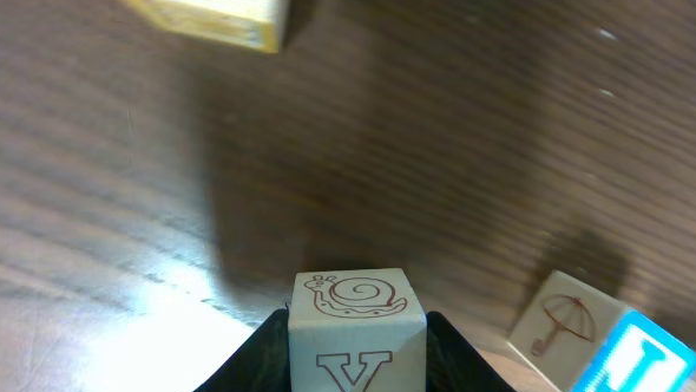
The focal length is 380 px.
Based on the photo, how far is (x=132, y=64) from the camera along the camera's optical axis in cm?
10.0

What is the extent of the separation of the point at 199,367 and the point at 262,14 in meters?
0.099

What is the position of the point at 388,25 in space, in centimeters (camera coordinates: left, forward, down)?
(-1.1, 10.7, -4.8)

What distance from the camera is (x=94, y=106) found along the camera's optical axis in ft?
0.328

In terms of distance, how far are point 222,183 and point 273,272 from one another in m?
0.029

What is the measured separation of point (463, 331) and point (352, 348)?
0.058 meters

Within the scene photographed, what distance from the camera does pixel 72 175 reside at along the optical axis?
0.102m

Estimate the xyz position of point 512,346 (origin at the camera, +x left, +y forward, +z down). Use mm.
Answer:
(-54, 124, 49)

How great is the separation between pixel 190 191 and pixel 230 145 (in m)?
0.017

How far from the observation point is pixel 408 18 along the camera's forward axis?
0.351ft

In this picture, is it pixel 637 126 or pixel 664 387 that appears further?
pixel 637 126

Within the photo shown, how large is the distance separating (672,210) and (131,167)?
17.3 cm

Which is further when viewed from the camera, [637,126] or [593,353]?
[637,126]

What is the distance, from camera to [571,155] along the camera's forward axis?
120mm

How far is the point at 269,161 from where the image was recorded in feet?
0.355

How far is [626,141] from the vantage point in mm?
122

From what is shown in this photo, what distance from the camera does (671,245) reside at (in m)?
0.131

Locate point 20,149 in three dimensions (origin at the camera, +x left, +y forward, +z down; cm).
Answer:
(8.4, 9.9, -1.2)

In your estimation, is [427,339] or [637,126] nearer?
[427,339]

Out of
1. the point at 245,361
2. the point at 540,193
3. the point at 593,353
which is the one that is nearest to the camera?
the point at 245,361

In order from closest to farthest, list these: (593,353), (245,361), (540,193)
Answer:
(245,361) < (593,353) < (540,193)

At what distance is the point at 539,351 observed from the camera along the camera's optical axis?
11.2 cm

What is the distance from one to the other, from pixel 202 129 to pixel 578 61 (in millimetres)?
114
